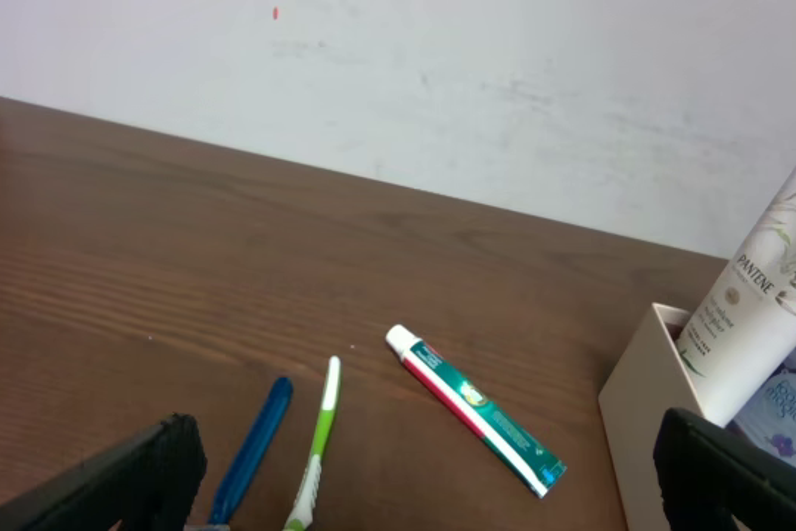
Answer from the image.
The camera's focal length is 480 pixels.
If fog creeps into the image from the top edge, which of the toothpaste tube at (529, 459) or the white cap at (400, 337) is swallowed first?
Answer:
the white cap
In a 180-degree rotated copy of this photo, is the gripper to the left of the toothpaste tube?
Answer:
no
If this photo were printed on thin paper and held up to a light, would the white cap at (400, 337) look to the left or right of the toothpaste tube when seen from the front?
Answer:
left
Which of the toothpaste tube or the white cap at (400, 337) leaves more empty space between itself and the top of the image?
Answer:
the toothpaste tube
